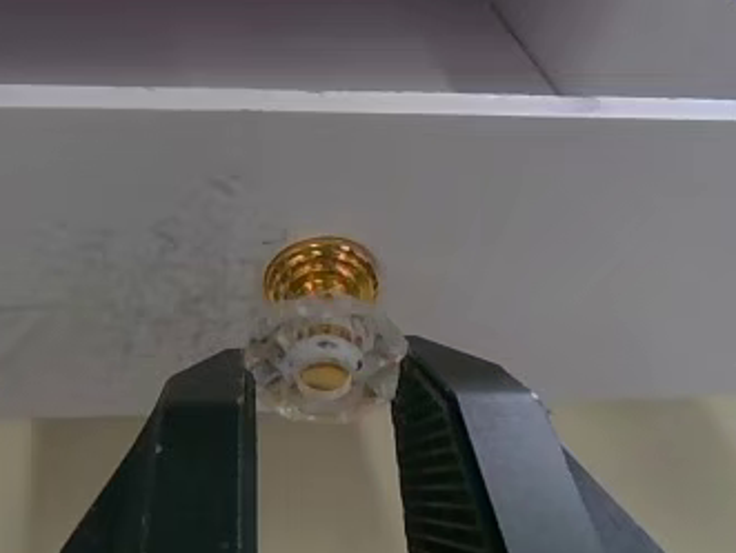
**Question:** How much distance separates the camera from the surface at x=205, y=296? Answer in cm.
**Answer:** About 10.6cm.

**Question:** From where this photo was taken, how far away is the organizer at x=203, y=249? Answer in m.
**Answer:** About 0.102m.

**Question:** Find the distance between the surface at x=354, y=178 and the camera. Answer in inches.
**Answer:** About 3.9in.

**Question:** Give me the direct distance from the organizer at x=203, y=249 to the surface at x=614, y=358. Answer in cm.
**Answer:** About 6.3cm.

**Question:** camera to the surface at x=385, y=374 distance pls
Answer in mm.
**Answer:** About 102mm.

